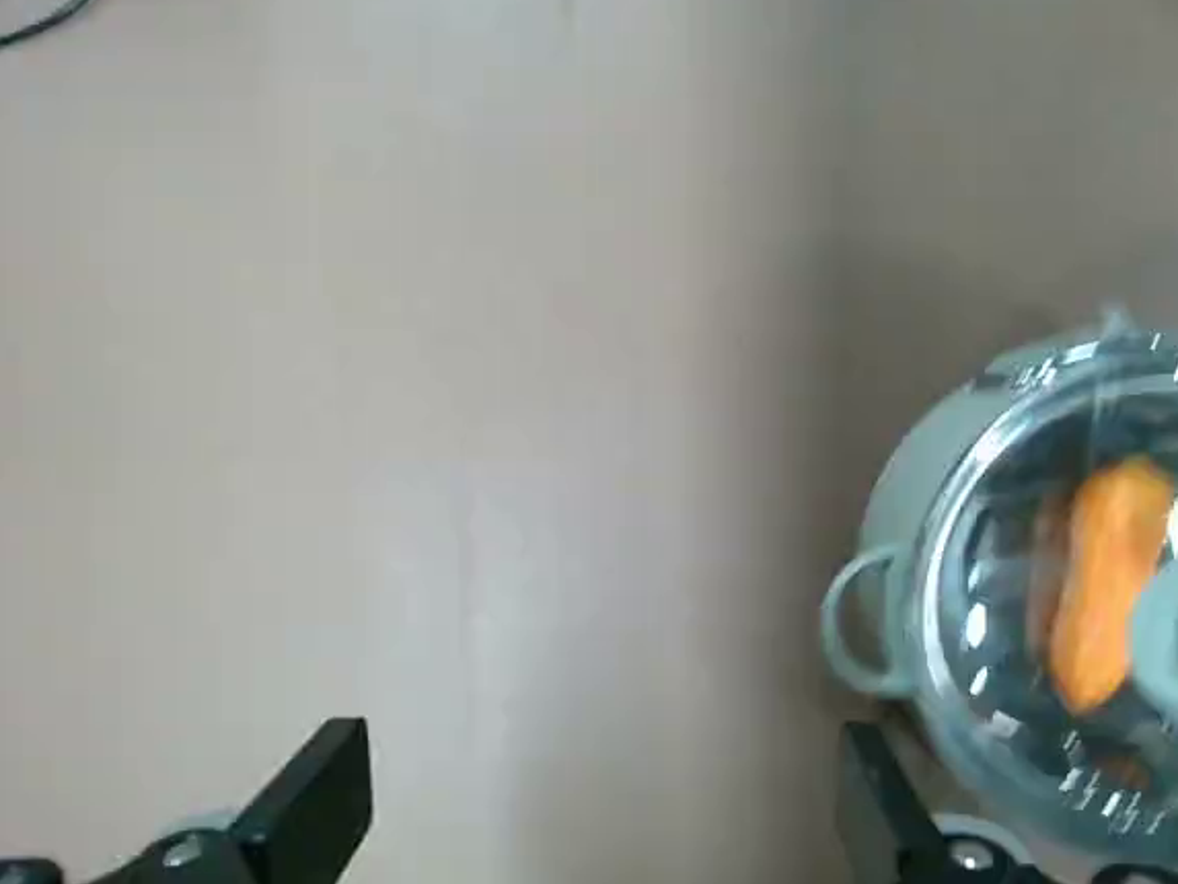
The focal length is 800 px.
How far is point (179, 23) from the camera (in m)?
0.517
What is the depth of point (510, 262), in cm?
50.6
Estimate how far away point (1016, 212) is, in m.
0.478
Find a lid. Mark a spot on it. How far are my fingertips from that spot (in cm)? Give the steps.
Where the fingertips would meet: pixel (609, 730), depth ≈ 15.6 cm
Lid: pixel (1107, 599), depth ≈ 40.9 cm
Ahead = object depth - fingertip depth = 40.9 - 15.6 = 25.3 cm
Right of the fingertips ≈ 24.3 cm
Down from the fingertips ≈ 1.5 cm
Total distance = √(ahead² + right² + down²) = √(25.3² + 24.3² + 1.5²) = 35.1 cm
